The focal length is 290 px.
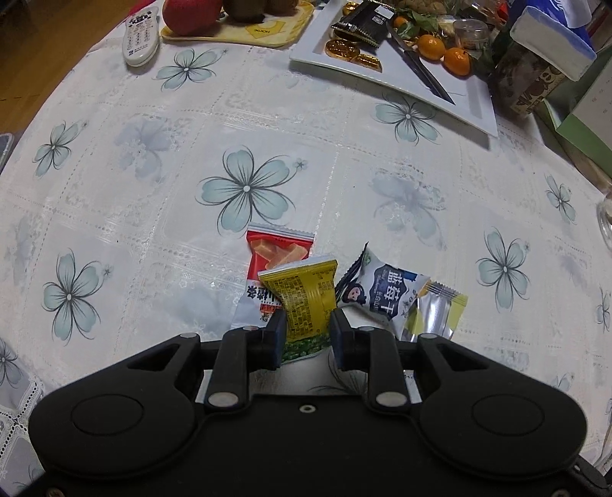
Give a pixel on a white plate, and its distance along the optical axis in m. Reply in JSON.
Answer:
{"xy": [397, 76], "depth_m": 0.280}

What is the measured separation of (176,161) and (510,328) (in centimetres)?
34.3

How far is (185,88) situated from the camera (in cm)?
24.6

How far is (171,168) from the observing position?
220 millimetres

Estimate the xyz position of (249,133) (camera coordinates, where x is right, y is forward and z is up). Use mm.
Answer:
(-53, 237, 104)

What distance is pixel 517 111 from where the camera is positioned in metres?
0.285

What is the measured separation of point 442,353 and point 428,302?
11.5 cm

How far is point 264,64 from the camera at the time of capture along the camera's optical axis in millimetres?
264

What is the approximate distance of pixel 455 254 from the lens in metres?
0.228

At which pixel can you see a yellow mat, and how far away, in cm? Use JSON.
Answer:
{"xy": [266, 30], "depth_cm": 28.4}

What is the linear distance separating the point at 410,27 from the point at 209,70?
26.9 centimetres

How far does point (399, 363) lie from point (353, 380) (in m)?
0.127

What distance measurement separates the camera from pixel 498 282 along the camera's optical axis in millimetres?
226

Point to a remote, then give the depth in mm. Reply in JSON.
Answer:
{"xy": [140, 34], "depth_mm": 239}

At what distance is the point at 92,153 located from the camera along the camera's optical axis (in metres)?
0.215

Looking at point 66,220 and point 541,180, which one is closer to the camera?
point 66,220

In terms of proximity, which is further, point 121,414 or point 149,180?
point 149,180

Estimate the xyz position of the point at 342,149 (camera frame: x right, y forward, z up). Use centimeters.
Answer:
(3.0, 24.2, 8.9)

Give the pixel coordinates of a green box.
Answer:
[585, 125]

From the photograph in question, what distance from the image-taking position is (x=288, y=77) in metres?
0.261

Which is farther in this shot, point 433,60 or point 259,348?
point 433,60
